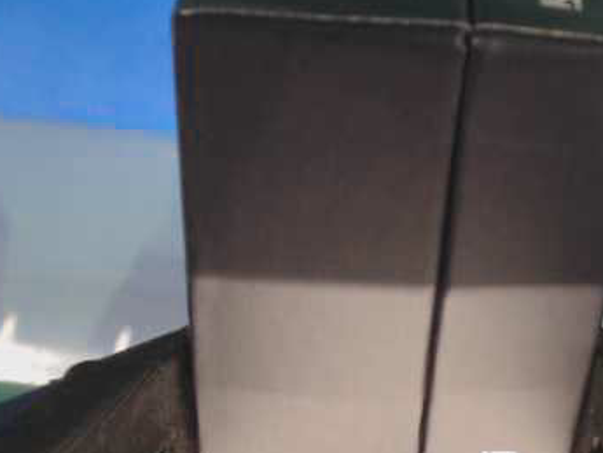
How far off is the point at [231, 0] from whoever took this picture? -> roughly 10.8 centimeters
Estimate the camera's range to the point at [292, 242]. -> roughly 12.4 centimeters
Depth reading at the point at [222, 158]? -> roughly 11.6 centimeters
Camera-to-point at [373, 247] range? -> roughly 12.4 centimeters
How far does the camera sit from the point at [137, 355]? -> roughly 13.6 centimeters
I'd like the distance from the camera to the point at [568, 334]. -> roughly 13.1 centimeters
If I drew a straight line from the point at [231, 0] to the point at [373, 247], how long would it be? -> roughly 3.2 centimeters
